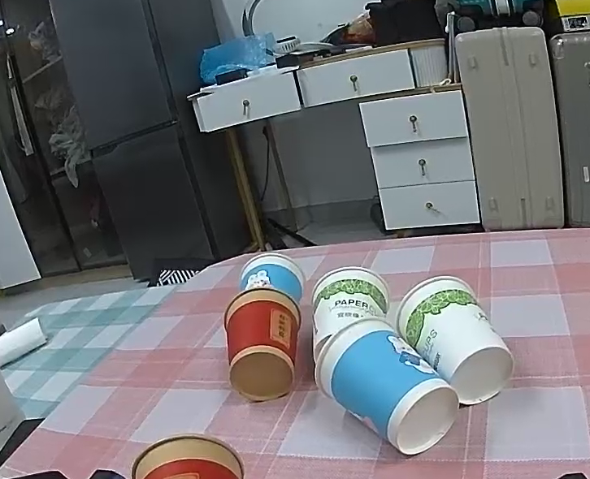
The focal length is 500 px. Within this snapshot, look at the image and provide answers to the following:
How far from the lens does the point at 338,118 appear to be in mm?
2197

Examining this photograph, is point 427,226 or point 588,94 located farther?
point 427,226

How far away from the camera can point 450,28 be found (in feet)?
5.035

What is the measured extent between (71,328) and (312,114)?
1.541 metres

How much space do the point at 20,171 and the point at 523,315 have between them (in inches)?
108.30

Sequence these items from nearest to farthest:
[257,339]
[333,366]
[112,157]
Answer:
[333,366], [257,339], [112,157]

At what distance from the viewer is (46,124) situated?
2.339 m

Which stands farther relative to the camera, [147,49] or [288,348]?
[147,49]

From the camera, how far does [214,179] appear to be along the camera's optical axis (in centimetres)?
211.8

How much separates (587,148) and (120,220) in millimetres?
1932

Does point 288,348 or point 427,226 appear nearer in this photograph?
point 288,348

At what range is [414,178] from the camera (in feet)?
5.649

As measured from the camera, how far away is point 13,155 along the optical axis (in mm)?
2465

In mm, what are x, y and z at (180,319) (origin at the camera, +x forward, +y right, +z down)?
(619, -146, 98)

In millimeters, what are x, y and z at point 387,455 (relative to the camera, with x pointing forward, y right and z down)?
(310, 62, 145)

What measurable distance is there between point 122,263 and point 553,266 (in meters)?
2.282

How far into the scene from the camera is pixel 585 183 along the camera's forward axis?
1461mm

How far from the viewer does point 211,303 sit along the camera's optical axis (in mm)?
645

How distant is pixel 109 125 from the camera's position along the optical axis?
6.724 ft

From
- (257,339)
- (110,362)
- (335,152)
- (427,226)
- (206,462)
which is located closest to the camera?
(206,462)

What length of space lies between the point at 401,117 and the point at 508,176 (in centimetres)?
41.3

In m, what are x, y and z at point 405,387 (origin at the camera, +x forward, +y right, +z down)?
(0.295, 0.068, 0.091)

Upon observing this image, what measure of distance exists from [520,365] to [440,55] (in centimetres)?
146.4
